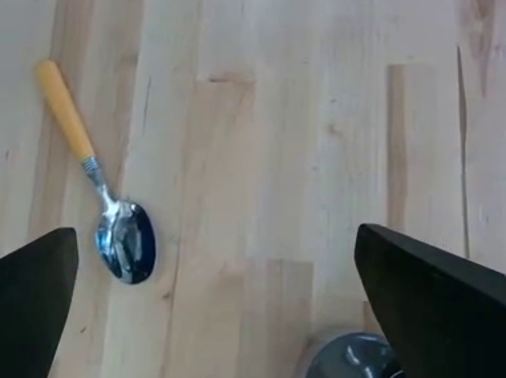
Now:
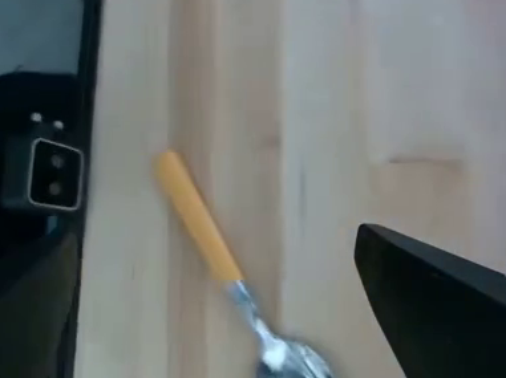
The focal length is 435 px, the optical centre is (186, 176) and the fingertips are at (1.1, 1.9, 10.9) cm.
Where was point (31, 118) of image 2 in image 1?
out of view
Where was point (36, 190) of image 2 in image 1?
out of view
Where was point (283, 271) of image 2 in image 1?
[127, 151]
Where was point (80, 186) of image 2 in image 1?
out of view
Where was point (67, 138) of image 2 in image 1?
out of view
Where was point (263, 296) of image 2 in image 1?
[109, 170]
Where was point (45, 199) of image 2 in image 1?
out of view
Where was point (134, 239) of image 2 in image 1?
[11, 128]
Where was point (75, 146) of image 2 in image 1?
out of view
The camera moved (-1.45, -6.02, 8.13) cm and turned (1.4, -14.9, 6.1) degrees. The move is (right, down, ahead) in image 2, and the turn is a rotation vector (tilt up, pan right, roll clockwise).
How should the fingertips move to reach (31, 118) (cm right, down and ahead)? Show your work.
Same point in image 1: out of view, so can't triangulate
Depth by eye ≈ 29.0 cm
Right of the camera = (x - centre x) × depth / focal length = (31 - 186) × 29.0 / 435 = -10.3 cm
Down from the camera = (y - centre y) × depth / focal length = (118 - 176) × 29.0 / 435 = -3.9 cm
Offset = (right, down, depth) - fingertips = (-10.3, -3.9, 29.0) - (1.1, 1.9, 10.9) = (-11.4, -5.8, 18.1) cm
Is that point where the fingertips would close? no
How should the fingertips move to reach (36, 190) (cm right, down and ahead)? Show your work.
Same point in image 1: out of view, so can't triangulate
Depth by eye ≈ 26.7 cm
Right of the camera = (x - centre x) × depth / focal length = (36 - 186) × 26.7 / 435 = -9.2 cm
Down from the camera = (y - centre y) × depth / focal length = (190 - 176) × 26.7 / 435 = 0.9 cm
Offset = (right, down, depth) - fingertips = (-9.2, 0.9, 26.7) - (1.1, 1.9, 10.9) = (-10.3, -1.0, 15.8) cm
Is that point where the fingertips would close? no
